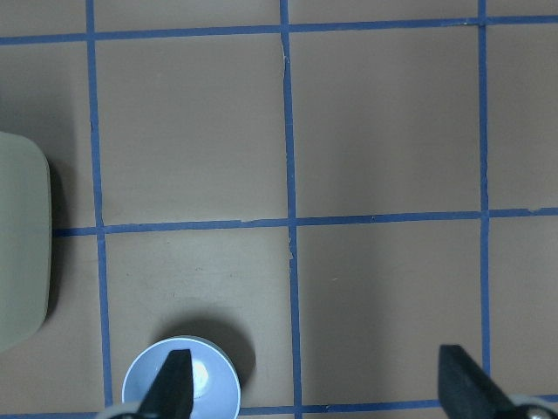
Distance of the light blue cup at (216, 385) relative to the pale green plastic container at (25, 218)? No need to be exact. Around 297 mm
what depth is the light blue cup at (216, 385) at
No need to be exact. Around 511 mm
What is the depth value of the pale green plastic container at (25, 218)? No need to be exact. Around 448 mm
